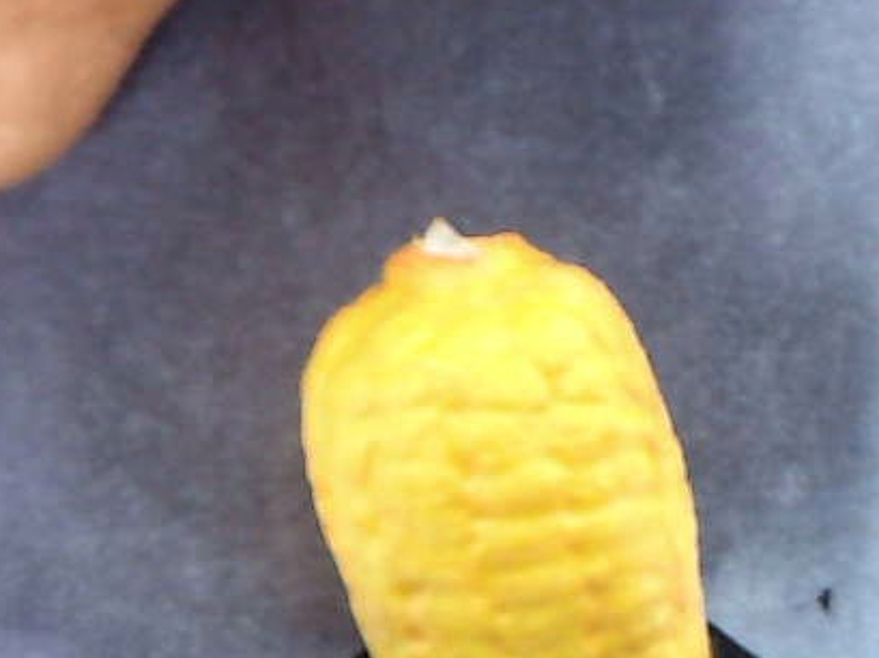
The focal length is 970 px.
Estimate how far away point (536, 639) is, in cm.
10.1
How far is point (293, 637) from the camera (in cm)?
13.5
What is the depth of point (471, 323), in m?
0.10
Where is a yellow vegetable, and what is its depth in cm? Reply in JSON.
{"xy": [516, 566], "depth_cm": 9.9}
